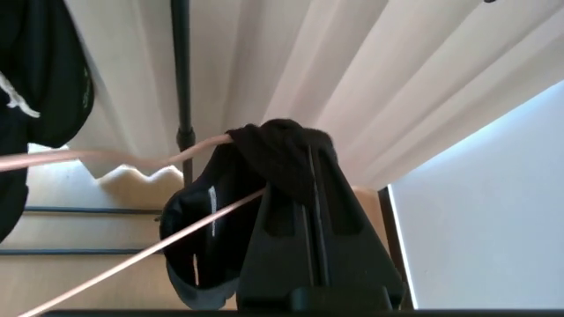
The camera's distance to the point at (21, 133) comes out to 20.1 inches.
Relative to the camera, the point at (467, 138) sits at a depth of 41.2 inches.
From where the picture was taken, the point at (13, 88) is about 18.2 inches away.
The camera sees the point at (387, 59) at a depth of 25.9 inches.
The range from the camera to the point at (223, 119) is 38.1 inches.
